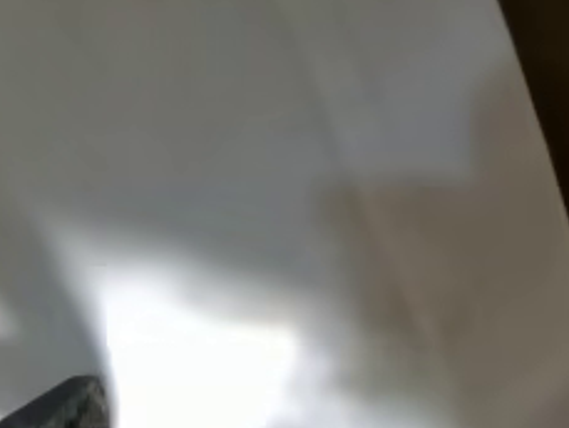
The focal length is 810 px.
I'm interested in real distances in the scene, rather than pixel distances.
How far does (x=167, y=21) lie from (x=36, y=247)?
0.100 ft

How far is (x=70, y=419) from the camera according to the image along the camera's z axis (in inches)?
3.61

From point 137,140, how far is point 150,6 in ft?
0.047

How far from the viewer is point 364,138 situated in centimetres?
8.5

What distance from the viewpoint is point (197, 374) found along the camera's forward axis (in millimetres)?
101

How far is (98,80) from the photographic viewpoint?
86 mm

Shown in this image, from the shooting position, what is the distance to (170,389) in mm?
103

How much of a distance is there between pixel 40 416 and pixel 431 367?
4.3 cm

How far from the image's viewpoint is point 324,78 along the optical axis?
0.083 metres

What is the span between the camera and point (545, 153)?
8.4cm

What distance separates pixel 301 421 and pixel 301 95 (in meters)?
0.042

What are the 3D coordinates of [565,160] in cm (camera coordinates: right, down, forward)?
(3.1, -0.6, 8.5)

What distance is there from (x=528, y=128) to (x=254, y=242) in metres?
0.033

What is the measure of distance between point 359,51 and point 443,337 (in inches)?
1.42

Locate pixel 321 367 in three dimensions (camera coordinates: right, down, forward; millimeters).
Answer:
(5, 18, 99)

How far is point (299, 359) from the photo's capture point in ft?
0.324

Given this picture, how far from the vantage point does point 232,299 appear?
0.096 m

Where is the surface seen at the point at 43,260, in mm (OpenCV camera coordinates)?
(-26, 5, 96)
